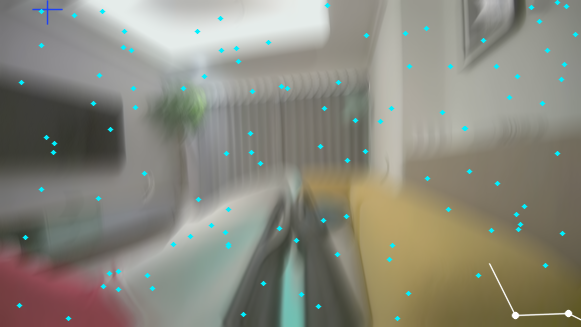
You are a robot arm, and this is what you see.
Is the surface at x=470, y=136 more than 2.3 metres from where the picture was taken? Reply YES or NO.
NO
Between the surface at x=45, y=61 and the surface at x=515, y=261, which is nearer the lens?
the surface at x=515, y=261
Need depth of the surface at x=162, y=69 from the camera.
approx. 3.30 metres
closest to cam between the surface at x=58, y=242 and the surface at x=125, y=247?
the surface at x=58, y=242
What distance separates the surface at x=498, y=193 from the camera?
approx. 0.58 metres
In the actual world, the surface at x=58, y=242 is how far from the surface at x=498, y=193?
approx. 2.77 metres
